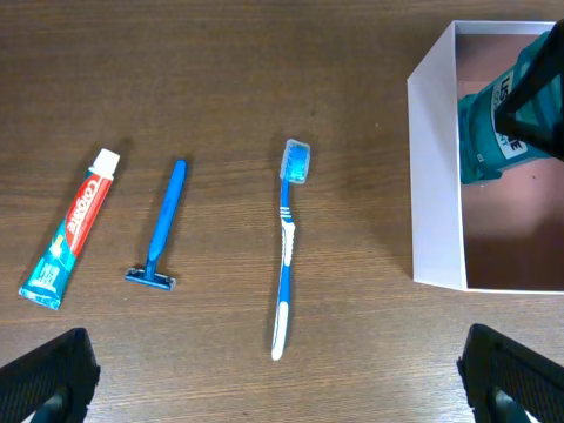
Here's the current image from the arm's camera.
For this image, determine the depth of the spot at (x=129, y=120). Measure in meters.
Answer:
0.352 m.
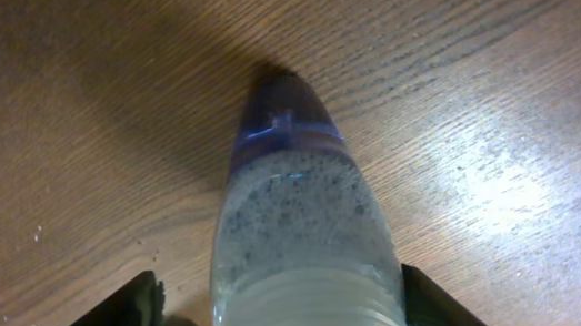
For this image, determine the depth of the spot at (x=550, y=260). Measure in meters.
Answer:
0.220 m.
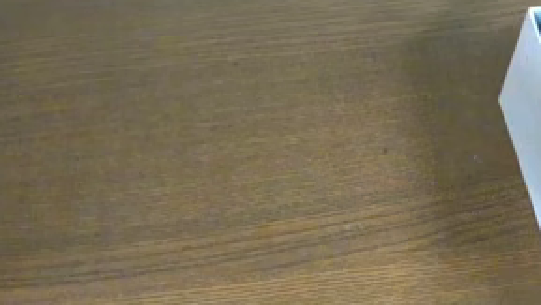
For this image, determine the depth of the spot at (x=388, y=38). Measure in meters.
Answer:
0.464 m.
